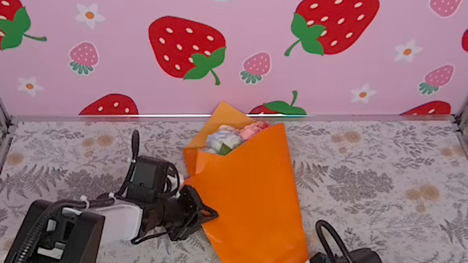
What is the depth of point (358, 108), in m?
1.258
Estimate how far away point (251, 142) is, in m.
1.105
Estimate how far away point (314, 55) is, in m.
1.143
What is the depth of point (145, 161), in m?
0.852
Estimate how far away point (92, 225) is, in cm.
57.9
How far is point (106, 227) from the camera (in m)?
0.670
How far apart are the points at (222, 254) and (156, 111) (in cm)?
46.1
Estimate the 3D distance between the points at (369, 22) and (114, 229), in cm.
73.8
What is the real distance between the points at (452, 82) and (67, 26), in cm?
93.3
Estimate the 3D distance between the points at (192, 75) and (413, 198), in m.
0.585
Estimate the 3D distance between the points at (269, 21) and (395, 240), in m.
0.542
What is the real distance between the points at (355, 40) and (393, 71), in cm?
14.5
